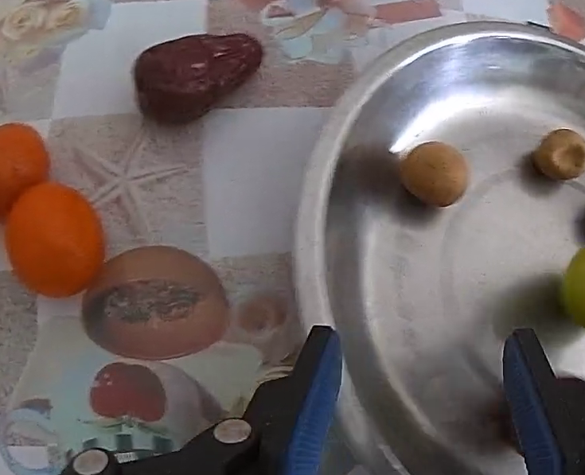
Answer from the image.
(1) Tell me whether the point at [407, 335] is closer to the camera than the point at [272, 77].
Solution: Yes
(2) Depth to the point at [279, 273], please.
Solution: 176 mm
(3) distance the point at [279, 273] and the point at [442, 85]
Solution: 105 mm
(4) Is it the case that the point at [442, 85] lies farther from the camera than the point at [410, 389]?
Solution: Yes
